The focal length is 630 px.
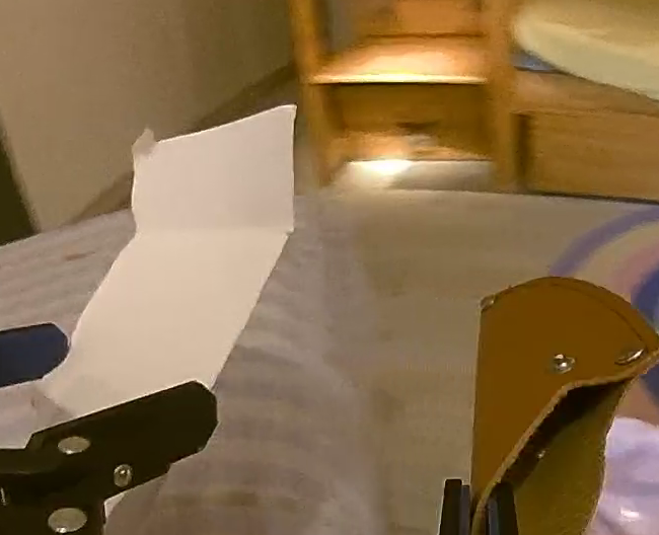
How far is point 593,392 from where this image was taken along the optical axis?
0.435 feet

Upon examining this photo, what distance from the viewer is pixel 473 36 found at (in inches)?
61.47

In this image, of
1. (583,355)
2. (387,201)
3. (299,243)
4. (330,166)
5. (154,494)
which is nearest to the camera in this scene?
(583,355)

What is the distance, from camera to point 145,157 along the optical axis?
243 millimetres

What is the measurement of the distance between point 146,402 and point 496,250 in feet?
3.672

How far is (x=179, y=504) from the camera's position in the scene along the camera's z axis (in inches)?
10.76

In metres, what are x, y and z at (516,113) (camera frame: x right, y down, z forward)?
(0.390, -0.340, 1.287)

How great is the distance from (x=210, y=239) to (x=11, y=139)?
1421 millimetres

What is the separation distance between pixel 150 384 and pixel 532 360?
0.113 m

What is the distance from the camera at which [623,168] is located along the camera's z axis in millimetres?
1235

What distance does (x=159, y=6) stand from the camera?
1.801m

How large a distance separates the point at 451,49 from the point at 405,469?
109.4 cm

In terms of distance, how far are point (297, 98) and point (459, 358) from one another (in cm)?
157.7

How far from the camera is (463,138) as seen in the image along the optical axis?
1.519m

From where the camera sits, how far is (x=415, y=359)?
3.196ft

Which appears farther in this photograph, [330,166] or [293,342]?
[330,166]

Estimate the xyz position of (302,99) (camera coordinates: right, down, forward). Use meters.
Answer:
(-0.117, -0.621, 2.278)

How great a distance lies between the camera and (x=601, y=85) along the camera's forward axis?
116.6cm

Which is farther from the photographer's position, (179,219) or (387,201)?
(387,201)

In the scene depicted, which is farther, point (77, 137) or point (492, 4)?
point (77, 137)

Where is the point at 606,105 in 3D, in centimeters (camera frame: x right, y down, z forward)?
(55.7, -35.2, 118.3)

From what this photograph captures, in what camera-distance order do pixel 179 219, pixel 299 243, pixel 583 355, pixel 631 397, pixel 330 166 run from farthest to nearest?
pixel 330 166
pixel 631 397
pixel 299 243
pixel 179 219
pixel 583 355

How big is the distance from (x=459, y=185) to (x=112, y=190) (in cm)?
98.7
